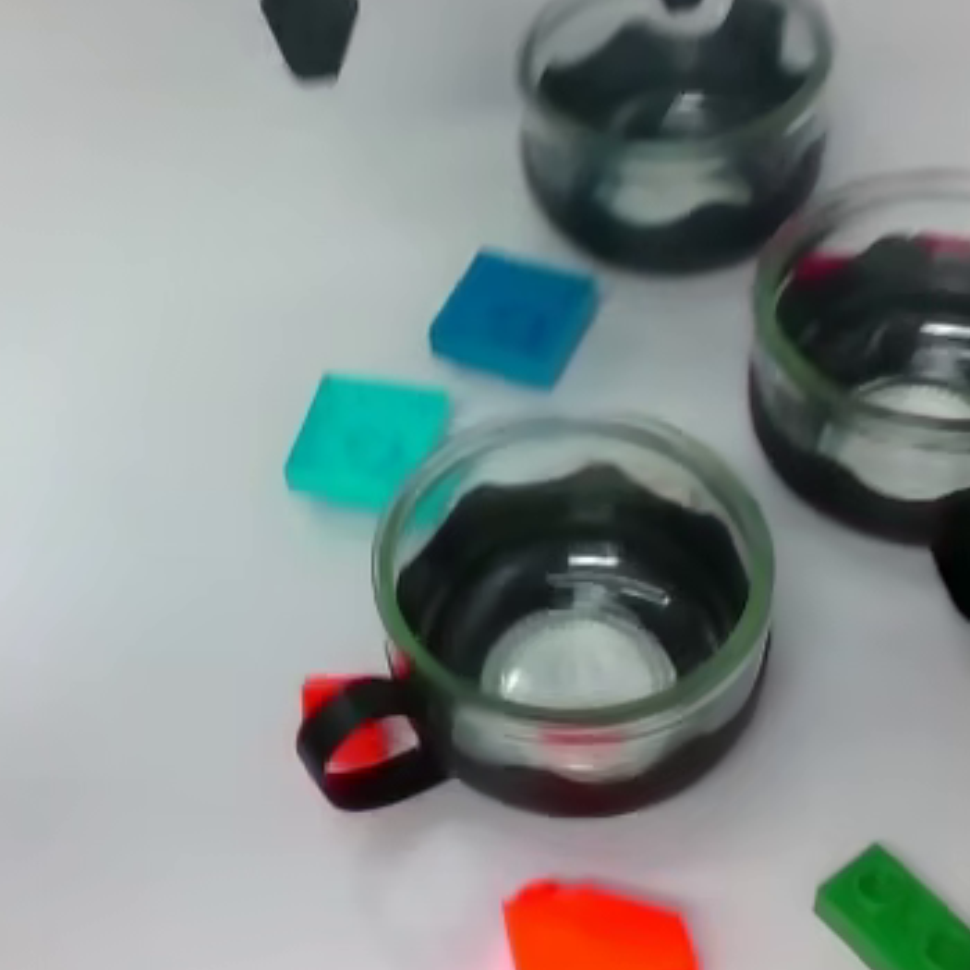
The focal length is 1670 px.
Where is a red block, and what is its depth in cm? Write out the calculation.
Position in the image: (594, 954)
Edges: (513, 962), (684, 926)
Size in the image = √((684 − 513)² + (962 − 926)²) = 175 px
Physical size ≈ 3.2 cm
Depth = focal length × physical size / size in the image = 1670 × 3.2 / 175 = 30.5 cm
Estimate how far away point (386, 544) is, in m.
0.333
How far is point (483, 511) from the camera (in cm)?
35.7
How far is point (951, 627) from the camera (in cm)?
35.5
